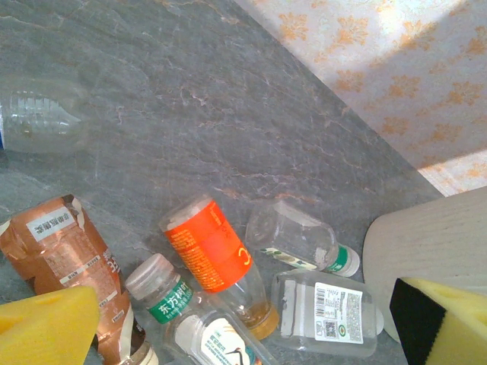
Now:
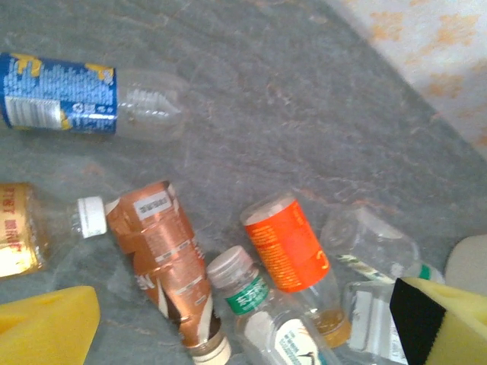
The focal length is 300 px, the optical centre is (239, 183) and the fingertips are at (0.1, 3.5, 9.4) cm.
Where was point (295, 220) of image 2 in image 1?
[213, 221]
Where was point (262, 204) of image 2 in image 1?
[181, 208]
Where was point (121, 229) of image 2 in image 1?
[16, 253]
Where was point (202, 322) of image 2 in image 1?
[123, 337]
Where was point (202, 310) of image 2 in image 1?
[122, 326]
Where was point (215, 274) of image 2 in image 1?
[134, 285]
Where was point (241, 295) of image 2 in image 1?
[163, 303]
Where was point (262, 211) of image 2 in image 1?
[180, 216]
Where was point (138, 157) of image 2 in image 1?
[38, 171]
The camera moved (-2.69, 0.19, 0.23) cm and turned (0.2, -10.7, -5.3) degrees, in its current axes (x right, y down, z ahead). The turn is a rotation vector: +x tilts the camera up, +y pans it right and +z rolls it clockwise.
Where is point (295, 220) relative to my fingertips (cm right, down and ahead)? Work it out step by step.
In image 1: (213, 221)
Lens distortion: small
Without the rotation = (213, 221) rotated by (-0.2, 10.7, 5.3) degrees = (266, 222)
Disparity in x = 266 - 295 = -29 px
Pixels from centre = 266 - 239 = 27 px
Depth = (focal length * move right - pixels from centre * move ahead) / disparity = (300 * (-2.69) - 27 * 0.23) / (-29) = (-807 - 6.21) / (-29) = -813.21 / (-29) = 28.0 cm
Right of the camera = (x - centre x) * depth / focal length = (295 - 239) * 28.0 / 300 = 5.2 cm
Down from the camera = (y - centre y) * depth / focal length = (220 - 183) * 28.0 / 300 = 3.5 cm
Offset = (right, down, depth) - fingertips = (5.2, 3.5, 28.0) - (0.1, 3.5, 9.4) = (5.1, 0.0, 18.6) cm
Between the fingers? no
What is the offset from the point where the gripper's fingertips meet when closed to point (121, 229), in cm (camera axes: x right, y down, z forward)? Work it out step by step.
In image 1: (16, 253)
Lens distortion: small
Without the rotation = (16, 253) rotated by (-0.2, 10.7, 5.3) degrees = (88, 230)
Disparity in x = 88 - 121 = -33 px
Pixels from centre = 88 - 239 = -151 px
Depth = (focal length * move right - pixels from centre * move ahead) / disparity = (300 * (-2.69) - (-151) * 0.23) / (-33) = (-807 - (-34.73)) / (-33) = -772.27 / (-33) = 23.4 cm
Right of the camera = (x - centre x) * depth / focal length = (121 - 239) * 23.4 / 300 = -9.2 cm
Down from the camera = (y - centre y) * depth / focal length = (229 - 183) * 23.4 / 300 = 3.6 cm
Offset = (right, down, depth) - fingertips = (-9.2, 3.6, 23.4) - (0.1, 3.5, 9.4) = (-9.3, 0.1, 14.0) cm
Between the fingers? no
